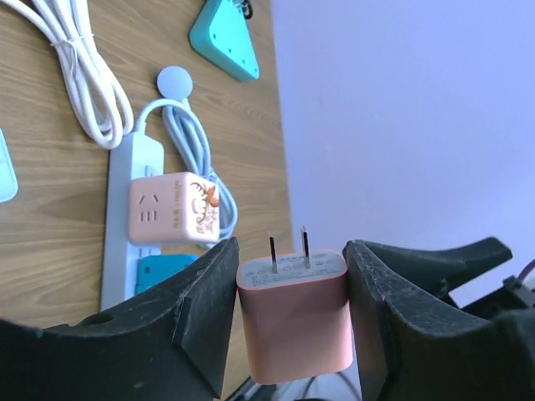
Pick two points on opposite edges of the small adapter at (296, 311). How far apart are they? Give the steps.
Real size ≈ 4.7 cm
Endpoints: (288, 253), (307, 376)
Size in pixels = √((307 − 288)² + (376 − 253)²) = 124 px
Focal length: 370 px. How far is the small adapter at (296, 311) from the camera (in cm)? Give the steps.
Depth = focal length × real size ÷ size in pixels = 370 × 4.7 ÷ 124 = 14.0 cm
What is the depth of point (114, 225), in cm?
31.6
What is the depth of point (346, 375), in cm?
78.6
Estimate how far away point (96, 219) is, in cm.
31.6
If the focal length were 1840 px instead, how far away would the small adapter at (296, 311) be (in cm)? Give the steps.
Depth = focal length × real size ÷ size in pixels = 1840 × 4.7 ÷ 124 = 69.7 cm
